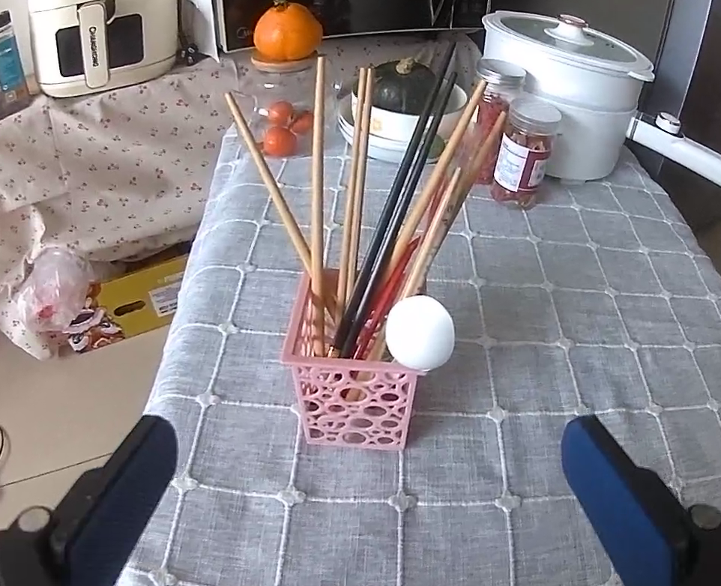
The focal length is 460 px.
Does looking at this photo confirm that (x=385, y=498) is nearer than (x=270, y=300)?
Yes

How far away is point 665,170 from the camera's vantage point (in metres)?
0.663

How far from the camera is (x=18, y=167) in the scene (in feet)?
1.660

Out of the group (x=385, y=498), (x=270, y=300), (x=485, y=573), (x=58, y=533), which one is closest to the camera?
(x=58, y=533)

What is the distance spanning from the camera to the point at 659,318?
393 millimetres

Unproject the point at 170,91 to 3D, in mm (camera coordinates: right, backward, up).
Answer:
(-277, -586, 292)

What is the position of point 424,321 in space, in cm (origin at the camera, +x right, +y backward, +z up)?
(2.7, -19.7, -1.2)

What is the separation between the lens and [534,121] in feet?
1.402

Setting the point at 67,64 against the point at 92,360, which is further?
the point at 92,360

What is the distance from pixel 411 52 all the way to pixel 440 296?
1.666 ft

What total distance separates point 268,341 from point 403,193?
0.176 m

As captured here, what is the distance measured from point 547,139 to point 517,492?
35.5 cm

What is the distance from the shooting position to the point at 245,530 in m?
0.257

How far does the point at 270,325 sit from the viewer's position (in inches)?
14.90

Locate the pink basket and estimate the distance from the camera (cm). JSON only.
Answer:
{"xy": [352, 400], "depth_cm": 26.4}

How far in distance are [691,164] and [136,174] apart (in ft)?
2.570

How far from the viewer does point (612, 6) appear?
0.597m

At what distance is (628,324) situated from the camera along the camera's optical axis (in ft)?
1.272

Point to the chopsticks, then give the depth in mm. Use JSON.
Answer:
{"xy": [391, 215], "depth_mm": 261}
